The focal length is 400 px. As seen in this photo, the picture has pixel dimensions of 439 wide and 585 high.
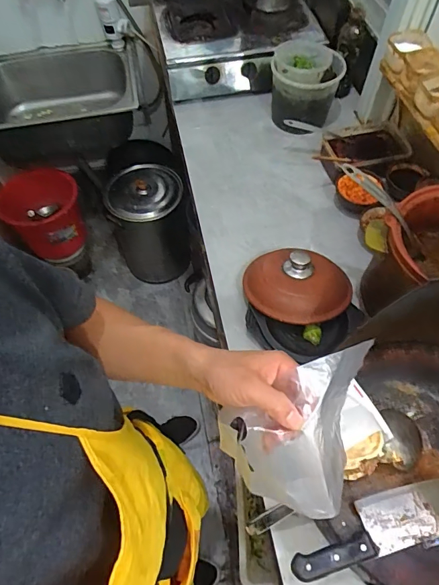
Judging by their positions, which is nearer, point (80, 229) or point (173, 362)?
point (173, 362)

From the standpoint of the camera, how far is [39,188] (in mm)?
1202

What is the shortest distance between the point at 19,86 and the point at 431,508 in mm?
1391

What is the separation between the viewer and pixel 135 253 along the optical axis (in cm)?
151.0

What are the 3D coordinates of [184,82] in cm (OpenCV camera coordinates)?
(-9.1, -54.0, 102.4)

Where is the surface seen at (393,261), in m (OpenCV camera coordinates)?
(0.286, -0.050, 0.654)

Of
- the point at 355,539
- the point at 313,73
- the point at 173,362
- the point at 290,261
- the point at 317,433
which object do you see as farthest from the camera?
the point at 313,73

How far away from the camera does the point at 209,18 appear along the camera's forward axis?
107.2 cm

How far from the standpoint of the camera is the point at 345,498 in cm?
57.6

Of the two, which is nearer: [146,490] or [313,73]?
[146,490]

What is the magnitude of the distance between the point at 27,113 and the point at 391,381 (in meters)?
1.24

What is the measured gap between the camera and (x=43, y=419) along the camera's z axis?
259 millimetres

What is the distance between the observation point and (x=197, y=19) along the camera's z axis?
1.04m

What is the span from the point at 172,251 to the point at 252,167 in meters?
0.58

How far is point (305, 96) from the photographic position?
94.8 centimetres

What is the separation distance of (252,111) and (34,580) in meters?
1.13

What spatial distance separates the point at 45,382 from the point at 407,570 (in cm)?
54.2

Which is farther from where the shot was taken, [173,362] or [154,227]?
[154,227]

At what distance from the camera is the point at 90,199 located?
1610mm

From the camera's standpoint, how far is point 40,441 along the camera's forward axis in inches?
9.91

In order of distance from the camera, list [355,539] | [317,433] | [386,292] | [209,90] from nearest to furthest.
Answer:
[317,433]
[355,539]
[386,292]
[209,90]

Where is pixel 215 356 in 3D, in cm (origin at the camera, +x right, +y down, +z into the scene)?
(-0.4, 6.3, 39.4)

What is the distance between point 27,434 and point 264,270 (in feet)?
1.99
